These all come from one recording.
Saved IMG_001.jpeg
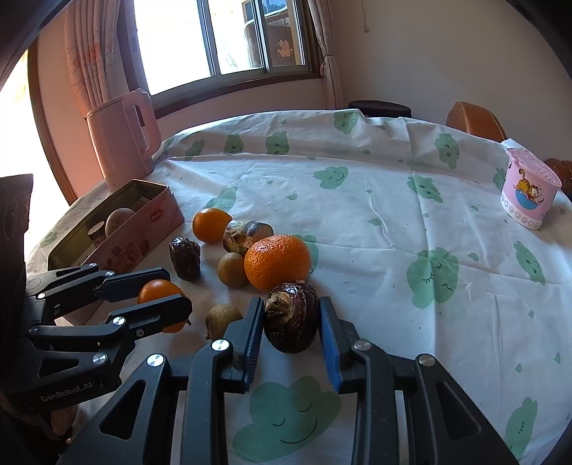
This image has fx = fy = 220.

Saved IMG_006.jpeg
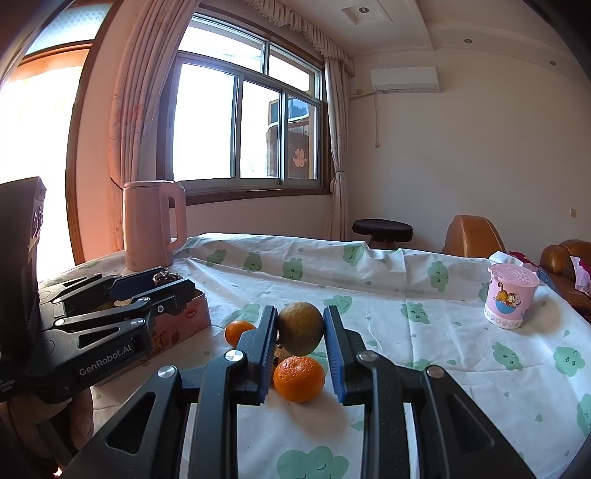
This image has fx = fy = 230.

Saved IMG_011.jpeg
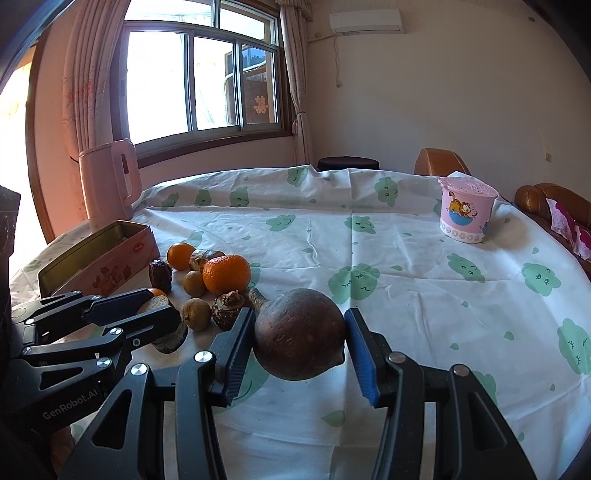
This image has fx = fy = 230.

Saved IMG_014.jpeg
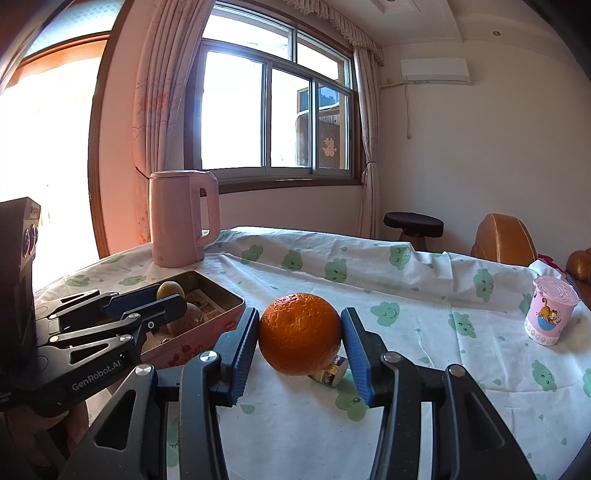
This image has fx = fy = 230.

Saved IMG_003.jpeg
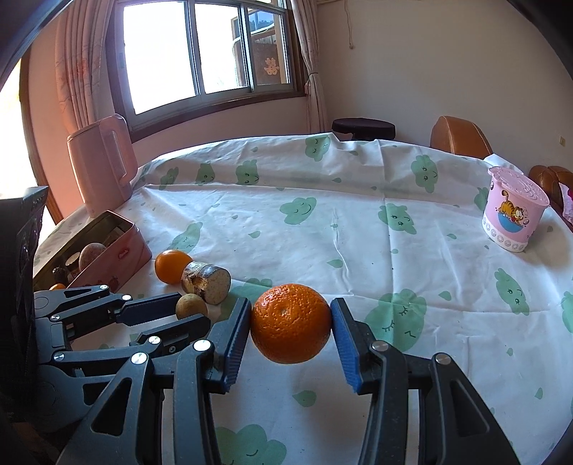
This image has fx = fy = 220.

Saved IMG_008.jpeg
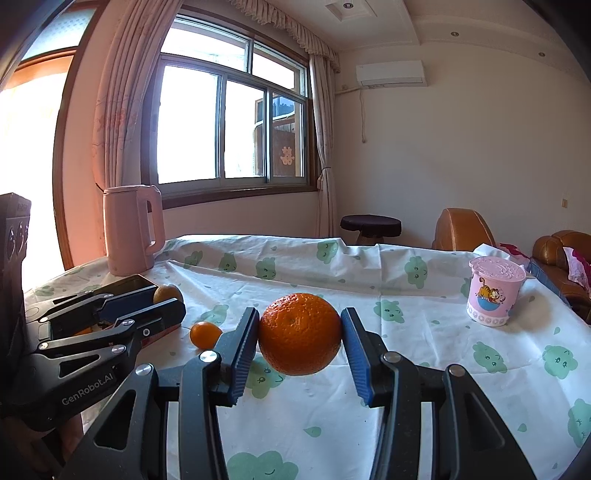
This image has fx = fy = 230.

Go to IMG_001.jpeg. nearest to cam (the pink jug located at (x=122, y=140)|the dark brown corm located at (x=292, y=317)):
the dark brown corm
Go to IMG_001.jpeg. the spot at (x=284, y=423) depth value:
9.3 cm
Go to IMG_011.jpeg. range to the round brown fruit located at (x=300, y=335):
9.4 cm
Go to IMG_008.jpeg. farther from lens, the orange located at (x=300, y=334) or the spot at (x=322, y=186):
the spot at (x=322, y=186)
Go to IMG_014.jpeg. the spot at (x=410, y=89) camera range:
180.0 cm
